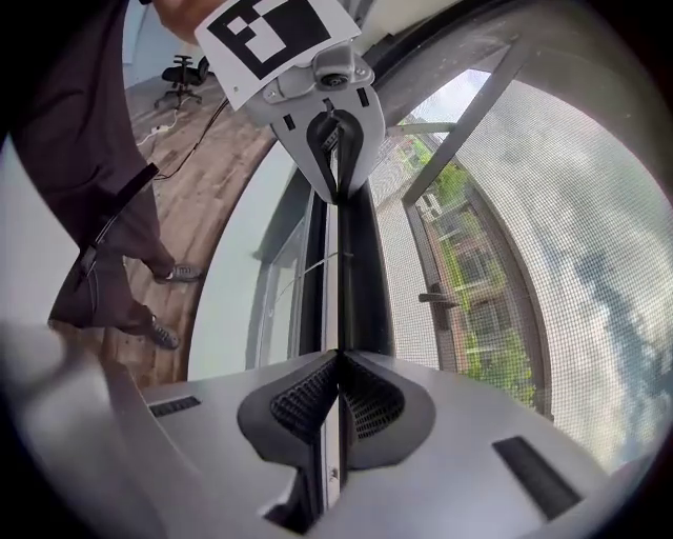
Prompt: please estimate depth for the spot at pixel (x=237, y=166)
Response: Along the camera's viewing axis, the spot at pixel (x=237, y=166) is 1.225m out.

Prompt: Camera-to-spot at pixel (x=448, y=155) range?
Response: The distance between the lens and the spot at pixel (x=448, y=155) is 0.344m.

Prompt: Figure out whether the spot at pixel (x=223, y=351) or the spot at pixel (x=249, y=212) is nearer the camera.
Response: Weighing the spot at pixel (x=249, y=212) against the spot at pixel (x=223, y=351) for camera distance, the nearer is the spot at pixel (x=223, y=351).

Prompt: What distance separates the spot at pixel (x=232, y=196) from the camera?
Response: In camera coordinates, the spot at pixel (x=232, y=196) has a depth of 1.107m.

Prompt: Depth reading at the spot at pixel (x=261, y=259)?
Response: Looking through the camera, the spot at pixel (x=261, y=259) is about 1.023m away.

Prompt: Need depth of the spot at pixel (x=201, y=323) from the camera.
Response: The spot at pixel (x=201, y=323) sits 0.687m from the camera.

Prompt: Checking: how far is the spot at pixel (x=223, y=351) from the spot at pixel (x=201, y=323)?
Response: The spot at pixel (x=223, y=351) and the spot at pixel (x=201, y=323) sit about 0.194m from each other.

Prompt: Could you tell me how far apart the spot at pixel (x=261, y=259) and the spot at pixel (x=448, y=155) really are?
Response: A string stretched from the spot at pixel (x=261, y=259) to the spot at pixel (x=448, y=155) would measure 1.117m.

